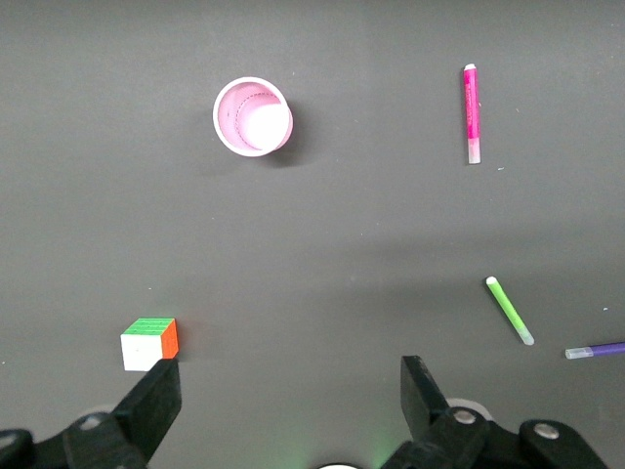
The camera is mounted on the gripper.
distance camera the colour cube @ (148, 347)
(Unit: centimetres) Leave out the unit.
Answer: 56.0
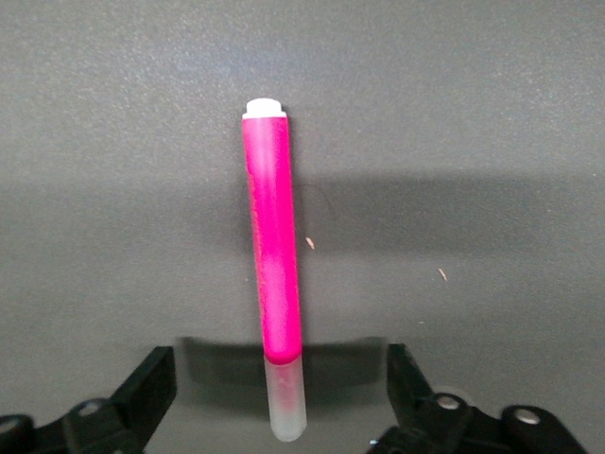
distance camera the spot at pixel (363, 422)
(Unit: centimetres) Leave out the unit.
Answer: 16.6
